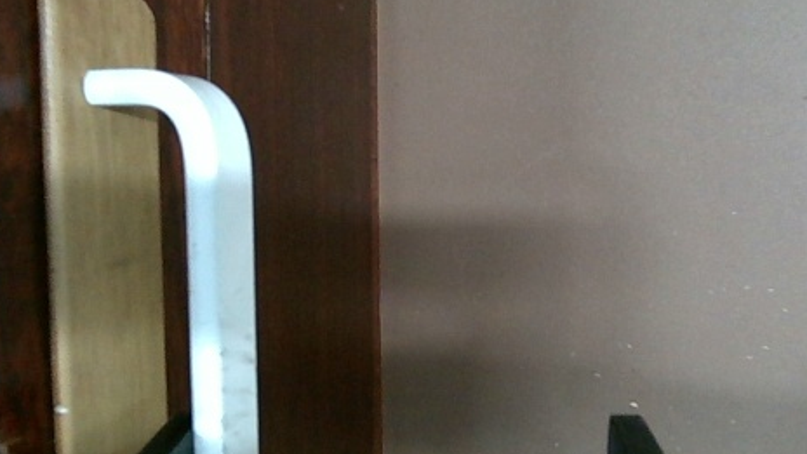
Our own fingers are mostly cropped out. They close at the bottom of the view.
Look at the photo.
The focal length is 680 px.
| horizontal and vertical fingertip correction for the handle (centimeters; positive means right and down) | [-3.7, -8.0] |
